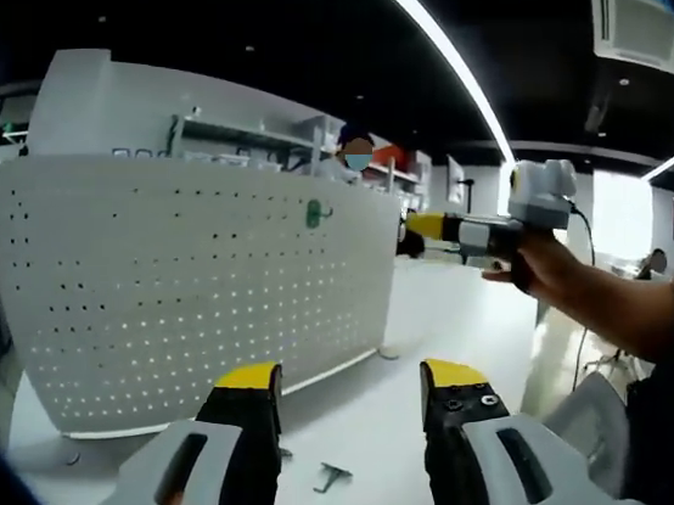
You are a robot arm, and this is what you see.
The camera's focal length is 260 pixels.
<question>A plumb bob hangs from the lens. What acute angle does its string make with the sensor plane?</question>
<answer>Approximately 9°</answer>
